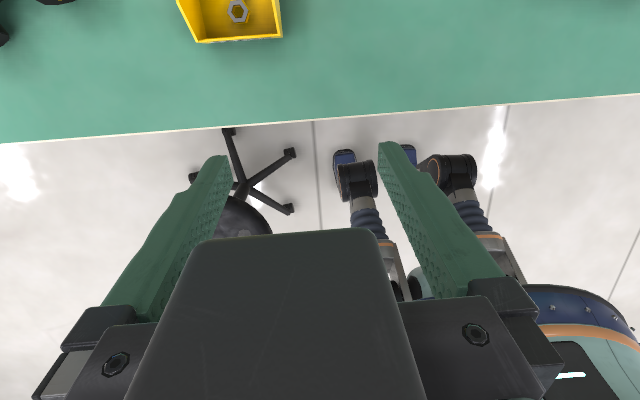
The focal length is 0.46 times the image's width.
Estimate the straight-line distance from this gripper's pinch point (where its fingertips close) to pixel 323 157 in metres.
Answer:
1.14

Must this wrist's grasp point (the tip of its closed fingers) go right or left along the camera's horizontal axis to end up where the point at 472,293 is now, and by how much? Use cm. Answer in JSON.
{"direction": "right", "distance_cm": 4.7}

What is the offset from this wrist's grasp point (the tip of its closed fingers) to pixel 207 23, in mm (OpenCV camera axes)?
(-133, -202, 214)

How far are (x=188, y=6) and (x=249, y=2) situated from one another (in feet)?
0.25

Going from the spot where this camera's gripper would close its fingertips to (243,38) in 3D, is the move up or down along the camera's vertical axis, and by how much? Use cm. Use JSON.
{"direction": "up", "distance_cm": 17.0}

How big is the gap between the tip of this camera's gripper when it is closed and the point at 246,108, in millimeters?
301

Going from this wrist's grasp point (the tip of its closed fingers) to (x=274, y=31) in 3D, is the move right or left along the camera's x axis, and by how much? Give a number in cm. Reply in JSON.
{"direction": "left", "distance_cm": 5.0}

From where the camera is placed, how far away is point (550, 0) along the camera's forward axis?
38.7cm

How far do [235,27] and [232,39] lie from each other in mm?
39

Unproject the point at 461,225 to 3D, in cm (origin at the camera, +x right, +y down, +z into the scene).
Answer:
(4.6, 0.8, 9.9)

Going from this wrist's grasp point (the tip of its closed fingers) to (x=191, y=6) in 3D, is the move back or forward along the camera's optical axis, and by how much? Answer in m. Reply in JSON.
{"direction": "forward", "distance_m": 0.176}

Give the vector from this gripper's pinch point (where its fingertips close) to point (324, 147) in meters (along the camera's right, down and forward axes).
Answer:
(0.028, -0.201, 1.112)

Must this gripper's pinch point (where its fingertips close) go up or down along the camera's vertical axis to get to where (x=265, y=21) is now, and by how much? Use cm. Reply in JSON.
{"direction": "up", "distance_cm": 20.5}

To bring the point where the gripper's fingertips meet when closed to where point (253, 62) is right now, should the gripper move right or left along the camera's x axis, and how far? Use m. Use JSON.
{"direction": "left", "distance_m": 0.080}

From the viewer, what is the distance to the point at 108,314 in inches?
2.96

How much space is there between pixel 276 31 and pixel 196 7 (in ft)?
0.32

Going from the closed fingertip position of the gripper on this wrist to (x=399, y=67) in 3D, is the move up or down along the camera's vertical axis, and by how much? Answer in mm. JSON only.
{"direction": "up", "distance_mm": 161}

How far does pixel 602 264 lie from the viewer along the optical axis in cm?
161.3

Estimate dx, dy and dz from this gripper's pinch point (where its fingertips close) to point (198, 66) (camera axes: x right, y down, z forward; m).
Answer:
(-0.154, -0.158, 0.237)

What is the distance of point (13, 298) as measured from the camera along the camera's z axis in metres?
1.57
